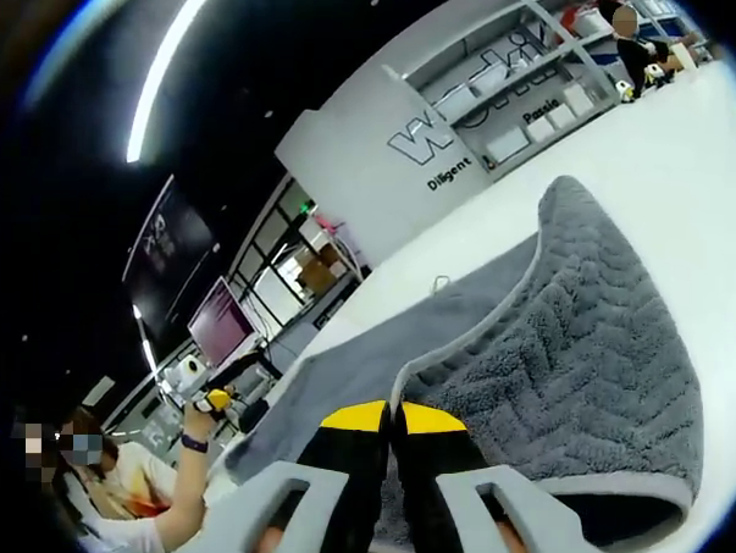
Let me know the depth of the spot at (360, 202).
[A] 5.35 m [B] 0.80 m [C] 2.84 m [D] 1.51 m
C

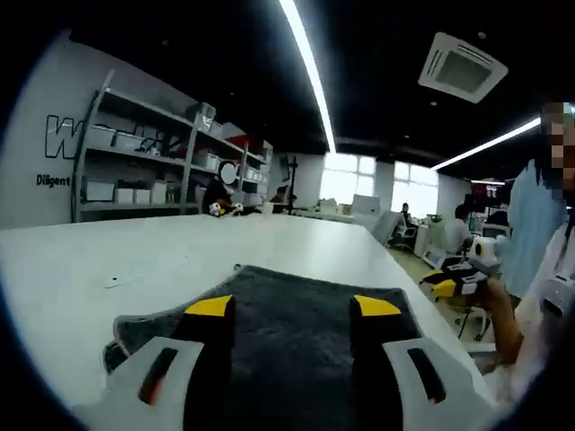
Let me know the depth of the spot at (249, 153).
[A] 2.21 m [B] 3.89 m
B

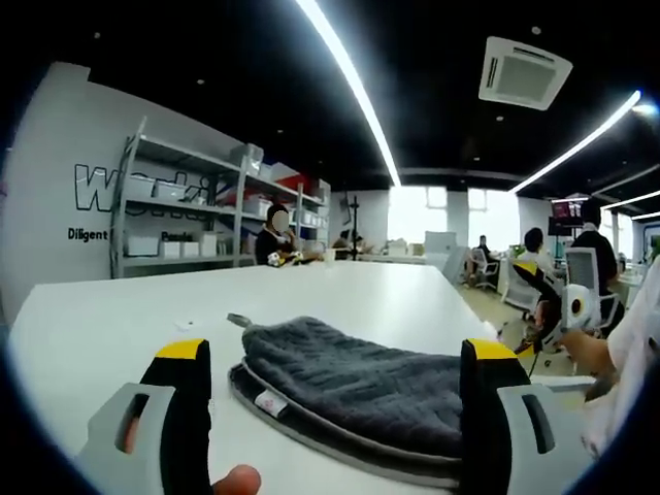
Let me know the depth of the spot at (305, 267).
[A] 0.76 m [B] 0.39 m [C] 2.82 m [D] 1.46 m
D

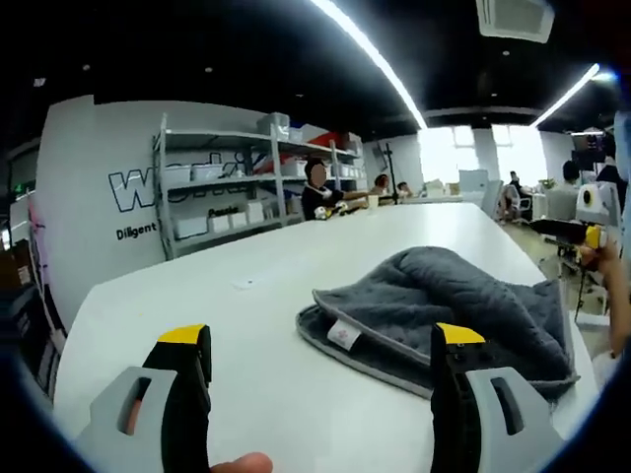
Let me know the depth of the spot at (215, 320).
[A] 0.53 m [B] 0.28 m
B

